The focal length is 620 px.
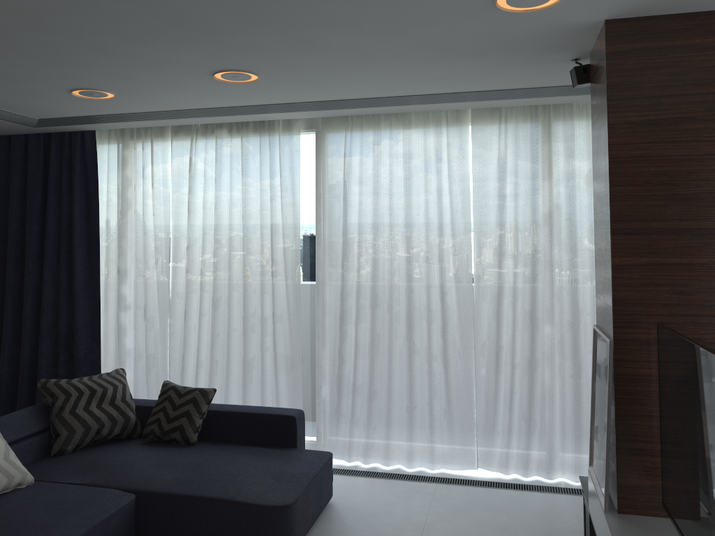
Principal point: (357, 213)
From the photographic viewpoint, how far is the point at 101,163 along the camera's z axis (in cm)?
515

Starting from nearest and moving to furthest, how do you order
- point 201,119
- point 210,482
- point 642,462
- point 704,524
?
point 704,524 < point 642,462 < point 210,482 < point 201,119

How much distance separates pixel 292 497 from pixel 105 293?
2679 mm

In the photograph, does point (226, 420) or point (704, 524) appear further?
point (226, 420)

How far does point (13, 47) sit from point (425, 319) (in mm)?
3022

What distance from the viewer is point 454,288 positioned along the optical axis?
4367mm

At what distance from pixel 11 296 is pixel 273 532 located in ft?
11.0

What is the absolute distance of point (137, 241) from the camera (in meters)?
5.04

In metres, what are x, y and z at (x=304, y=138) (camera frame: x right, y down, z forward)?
(-0.42, -0.59, 4.86)

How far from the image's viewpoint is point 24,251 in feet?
17.3

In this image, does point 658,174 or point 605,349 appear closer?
point 658,174

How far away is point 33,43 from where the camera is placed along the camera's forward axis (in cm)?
288

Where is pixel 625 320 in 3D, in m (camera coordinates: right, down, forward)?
(1.10, 0.44, 2.54)

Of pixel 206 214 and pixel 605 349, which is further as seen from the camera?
pixel 206 214

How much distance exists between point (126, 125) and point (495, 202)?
2924mm

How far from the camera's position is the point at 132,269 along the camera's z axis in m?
5.09

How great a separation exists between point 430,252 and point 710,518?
8.95 feet

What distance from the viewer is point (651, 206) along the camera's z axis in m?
2.54

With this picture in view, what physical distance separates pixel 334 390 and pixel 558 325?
1.67 m

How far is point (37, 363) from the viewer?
5.18 m

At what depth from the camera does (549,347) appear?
13.8ft

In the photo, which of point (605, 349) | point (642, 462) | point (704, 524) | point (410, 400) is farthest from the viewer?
point (410, 400)

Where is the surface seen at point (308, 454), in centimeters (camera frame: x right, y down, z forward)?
(-31, 150, 382)
